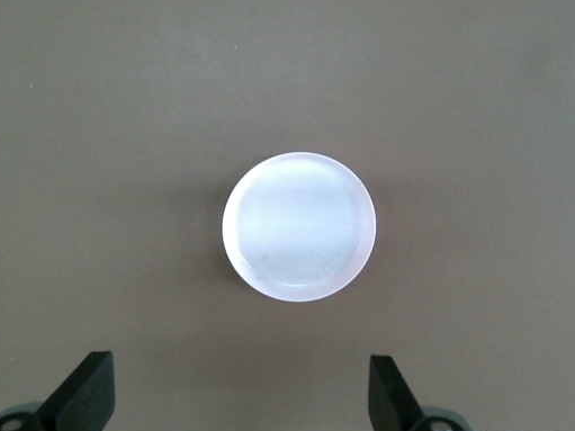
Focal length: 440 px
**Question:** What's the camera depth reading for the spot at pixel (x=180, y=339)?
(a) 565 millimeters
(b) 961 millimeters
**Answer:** (a)

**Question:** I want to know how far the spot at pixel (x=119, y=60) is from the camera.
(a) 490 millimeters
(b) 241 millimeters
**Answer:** (a)

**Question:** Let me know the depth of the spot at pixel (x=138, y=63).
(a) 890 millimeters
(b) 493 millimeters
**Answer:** (b)

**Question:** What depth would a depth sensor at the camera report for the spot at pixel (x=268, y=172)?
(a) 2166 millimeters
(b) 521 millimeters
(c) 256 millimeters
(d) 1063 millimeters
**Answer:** (b)

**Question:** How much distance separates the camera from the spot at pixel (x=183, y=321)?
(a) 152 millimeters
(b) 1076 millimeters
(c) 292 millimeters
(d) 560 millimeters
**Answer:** (d)

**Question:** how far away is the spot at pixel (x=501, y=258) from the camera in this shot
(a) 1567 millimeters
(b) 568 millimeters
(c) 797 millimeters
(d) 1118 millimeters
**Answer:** (b)

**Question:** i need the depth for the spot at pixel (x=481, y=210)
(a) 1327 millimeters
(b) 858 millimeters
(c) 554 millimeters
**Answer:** (c)

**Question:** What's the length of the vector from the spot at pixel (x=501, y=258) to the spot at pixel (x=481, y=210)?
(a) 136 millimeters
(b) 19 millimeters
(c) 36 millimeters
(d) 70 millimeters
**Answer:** (d)

